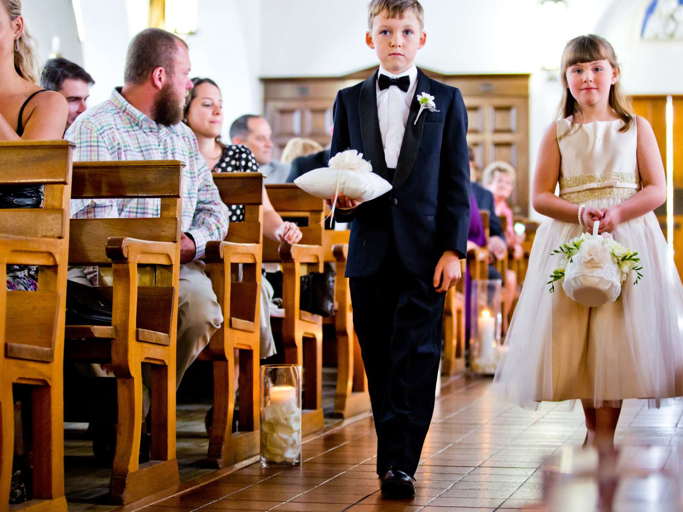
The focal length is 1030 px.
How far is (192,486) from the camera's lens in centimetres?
324

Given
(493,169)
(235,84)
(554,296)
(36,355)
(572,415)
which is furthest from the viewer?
(235,84)

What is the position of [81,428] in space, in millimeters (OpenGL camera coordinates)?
(-1137, -753, -4550)

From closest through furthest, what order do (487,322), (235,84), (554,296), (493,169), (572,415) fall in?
(554,296)
(572,415)
(487,322)
(493,169)
(235,84)

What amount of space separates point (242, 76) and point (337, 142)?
9.08 metres

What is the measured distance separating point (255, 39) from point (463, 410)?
26.9ft

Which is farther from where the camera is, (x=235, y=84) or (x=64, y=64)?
(x=235, y=84)

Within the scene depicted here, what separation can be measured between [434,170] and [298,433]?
3.61 feet

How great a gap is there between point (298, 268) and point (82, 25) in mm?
6066

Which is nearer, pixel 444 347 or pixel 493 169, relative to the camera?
pixel 444 347

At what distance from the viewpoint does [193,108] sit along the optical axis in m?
4.96

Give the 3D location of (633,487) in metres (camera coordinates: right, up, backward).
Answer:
(0.86, -0.68, -3.01)

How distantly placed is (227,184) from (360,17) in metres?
8.55

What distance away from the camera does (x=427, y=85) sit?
3.14 metres

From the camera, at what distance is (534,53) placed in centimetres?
1188

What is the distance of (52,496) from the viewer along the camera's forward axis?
2653 mm

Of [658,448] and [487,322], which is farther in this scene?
[487,322]

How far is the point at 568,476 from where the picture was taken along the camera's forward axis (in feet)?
10.7

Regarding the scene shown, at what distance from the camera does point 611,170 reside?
341 cm

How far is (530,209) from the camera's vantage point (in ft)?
38.9

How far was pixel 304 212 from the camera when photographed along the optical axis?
486cm

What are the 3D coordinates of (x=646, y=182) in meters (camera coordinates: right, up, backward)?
(1.03, 0.25, -3.44)

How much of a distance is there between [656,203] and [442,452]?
1.19 m
